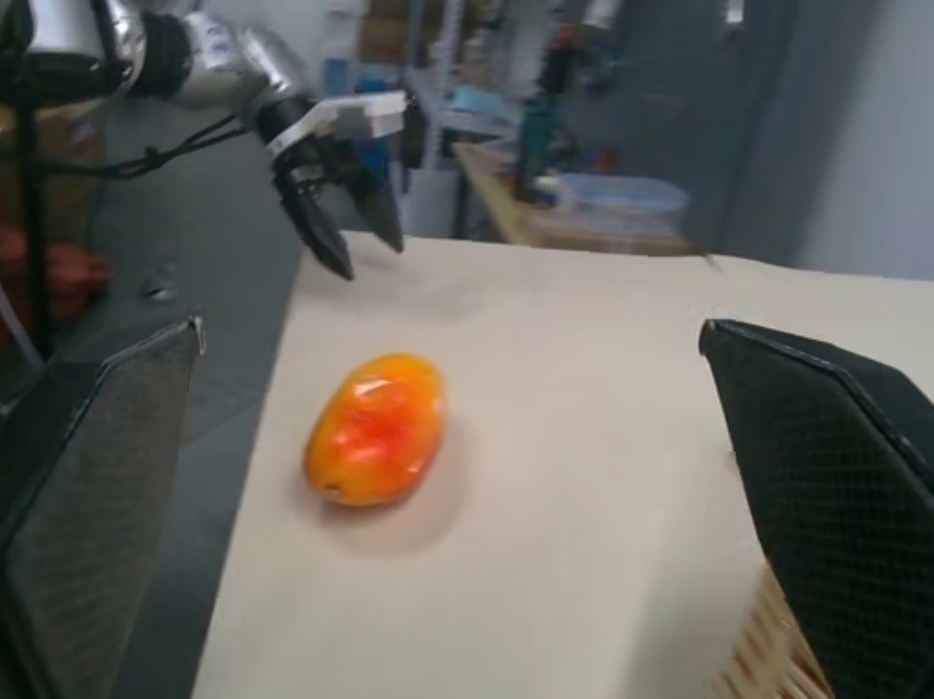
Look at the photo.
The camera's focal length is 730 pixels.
Do you know how wide the plump orange-yellow mango seen at (373, 443) is, in metres?
=> 0.054 meters
